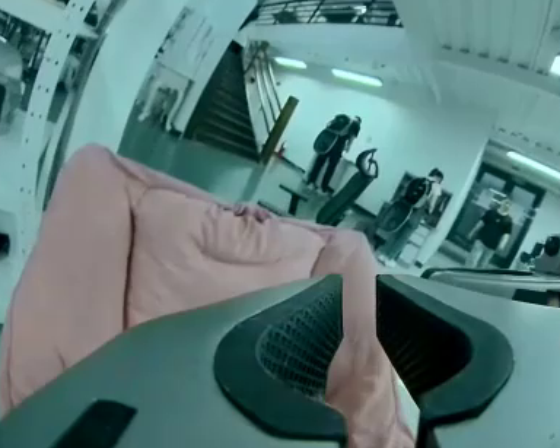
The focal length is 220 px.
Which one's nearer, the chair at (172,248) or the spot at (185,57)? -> chair at (172,248)
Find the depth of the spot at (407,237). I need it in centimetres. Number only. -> 244.1
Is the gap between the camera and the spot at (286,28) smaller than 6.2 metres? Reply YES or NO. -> YES
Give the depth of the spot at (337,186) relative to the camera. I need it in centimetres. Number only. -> 361.8
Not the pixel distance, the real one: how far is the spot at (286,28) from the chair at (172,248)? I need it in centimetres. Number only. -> 476.8
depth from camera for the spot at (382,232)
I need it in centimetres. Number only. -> 255.4
